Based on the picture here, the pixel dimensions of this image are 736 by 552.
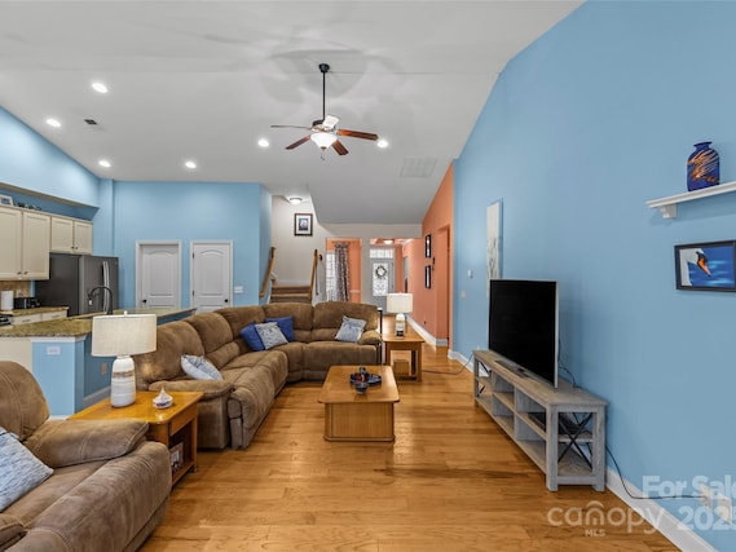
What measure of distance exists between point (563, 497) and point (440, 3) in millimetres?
3810

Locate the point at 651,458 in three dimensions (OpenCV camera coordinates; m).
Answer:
(1.64, 1.05, 2.24)

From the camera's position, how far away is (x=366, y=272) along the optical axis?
9368 millimetres

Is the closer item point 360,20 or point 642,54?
point 642,54

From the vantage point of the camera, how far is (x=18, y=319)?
4845 millimetres

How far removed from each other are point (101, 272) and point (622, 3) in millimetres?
7180

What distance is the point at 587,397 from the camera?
2627 millimetres

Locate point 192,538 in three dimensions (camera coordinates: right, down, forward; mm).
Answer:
(-954, 1423, 2060)

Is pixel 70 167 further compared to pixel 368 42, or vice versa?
pixel 70 167

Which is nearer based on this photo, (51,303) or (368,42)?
(368,42)

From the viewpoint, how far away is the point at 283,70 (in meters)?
4.28

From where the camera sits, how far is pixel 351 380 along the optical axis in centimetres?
354

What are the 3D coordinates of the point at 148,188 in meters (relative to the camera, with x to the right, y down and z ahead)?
(-4.09, -1.63, 7.04)

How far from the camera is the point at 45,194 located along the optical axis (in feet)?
18.7

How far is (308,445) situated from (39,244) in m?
5.37

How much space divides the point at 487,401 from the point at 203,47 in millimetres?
4606

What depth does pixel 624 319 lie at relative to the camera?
2473 millimetres

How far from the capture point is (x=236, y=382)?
11.2ft

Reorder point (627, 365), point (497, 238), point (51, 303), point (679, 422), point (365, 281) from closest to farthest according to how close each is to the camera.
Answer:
point (679, 422)
point (627, 365)
point (497, 238)
point (51, 303)
point (365, 281)

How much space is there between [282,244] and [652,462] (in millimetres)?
8578

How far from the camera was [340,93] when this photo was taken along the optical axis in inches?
185

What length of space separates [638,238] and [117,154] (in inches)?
276

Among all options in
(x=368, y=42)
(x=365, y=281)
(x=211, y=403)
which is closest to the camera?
(x=211, y=403)
